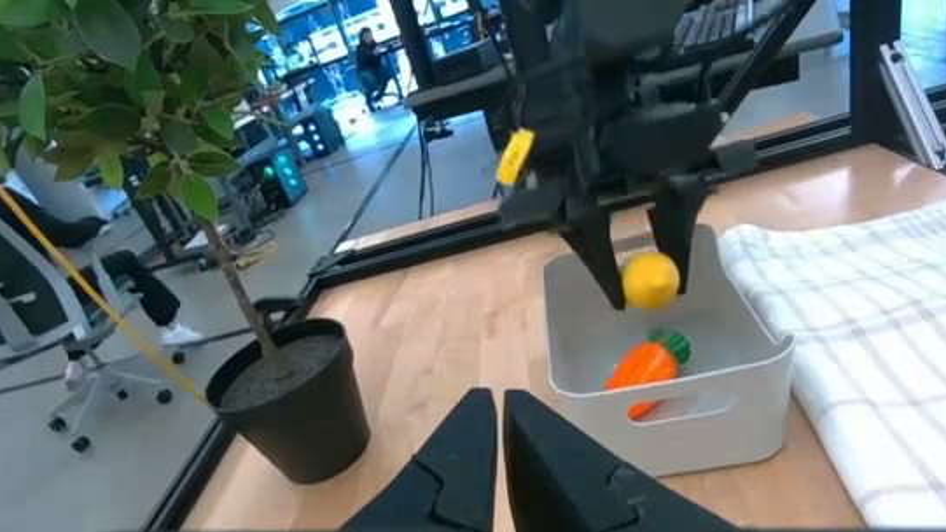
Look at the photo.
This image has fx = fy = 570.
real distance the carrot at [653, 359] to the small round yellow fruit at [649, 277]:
59 mm
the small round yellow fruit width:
38 mm
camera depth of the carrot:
402 mm
